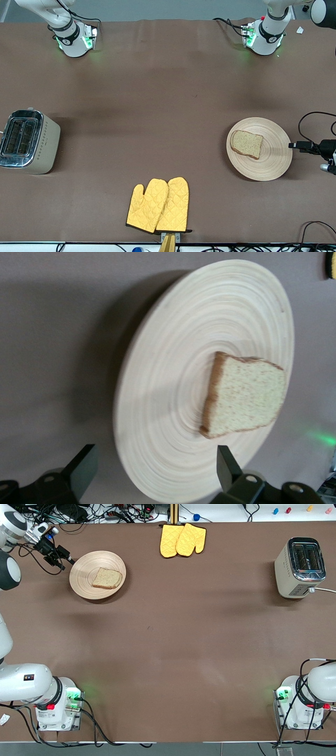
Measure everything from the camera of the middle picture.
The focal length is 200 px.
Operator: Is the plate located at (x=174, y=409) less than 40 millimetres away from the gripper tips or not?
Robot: no
